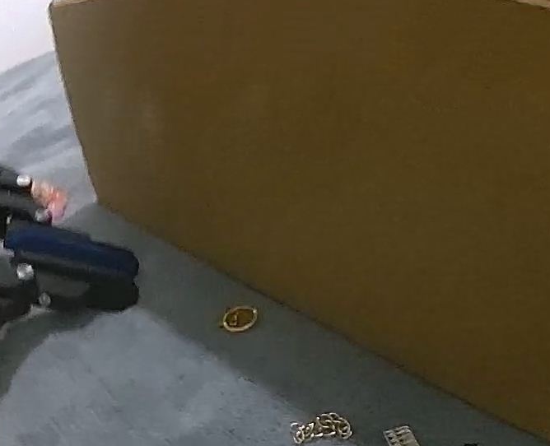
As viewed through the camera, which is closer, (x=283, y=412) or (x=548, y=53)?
(x=548, y=53)

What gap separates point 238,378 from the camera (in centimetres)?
15.0

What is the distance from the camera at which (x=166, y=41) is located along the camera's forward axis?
146mm

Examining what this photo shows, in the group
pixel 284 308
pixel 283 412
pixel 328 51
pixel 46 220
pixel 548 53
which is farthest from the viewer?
pixel 46 220

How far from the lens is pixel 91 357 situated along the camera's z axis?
0.17 meters

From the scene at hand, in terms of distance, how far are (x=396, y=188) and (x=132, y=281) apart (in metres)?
0.12

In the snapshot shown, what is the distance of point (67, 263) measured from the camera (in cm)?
18.7

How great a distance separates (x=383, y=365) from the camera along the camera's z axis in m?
0.14

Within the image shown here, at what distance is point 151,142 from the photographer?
18.5 centimetres

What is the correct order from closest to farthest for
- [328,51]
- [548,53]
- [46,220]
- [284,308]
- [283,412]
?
[548,53] → [328,51] → [283,412] → [284,308] → [46,220]

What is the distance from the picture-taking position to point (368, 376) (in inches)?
5.64

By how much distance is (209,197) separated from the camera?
0.17 m

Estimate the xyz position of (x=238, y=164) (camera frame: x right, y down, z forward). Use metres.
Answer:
(-0.011, -0.018, 0.150)

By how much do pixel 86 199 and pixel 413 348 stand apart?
0.674ft

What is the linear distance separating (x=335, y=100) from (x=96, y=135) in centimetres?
15.0

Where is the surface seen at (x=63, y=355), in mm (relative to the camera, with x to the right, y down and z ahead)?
(-80, 43, 172)

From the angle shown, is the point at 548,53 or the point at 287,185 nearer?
the point at 548,53

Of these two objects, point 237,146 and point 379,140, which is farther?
point 237,146

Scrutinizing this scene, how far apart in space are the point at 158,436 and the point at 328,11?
0.12 m

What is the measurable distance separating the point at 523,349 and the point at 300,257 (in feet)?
0.23

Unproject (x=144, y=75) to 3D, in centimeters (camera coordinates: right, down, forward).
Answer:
(-4.6, -5.1, 16.6)

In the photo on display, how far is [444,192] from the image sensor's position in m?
0.10

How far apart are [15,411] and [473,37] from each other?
0.17 m
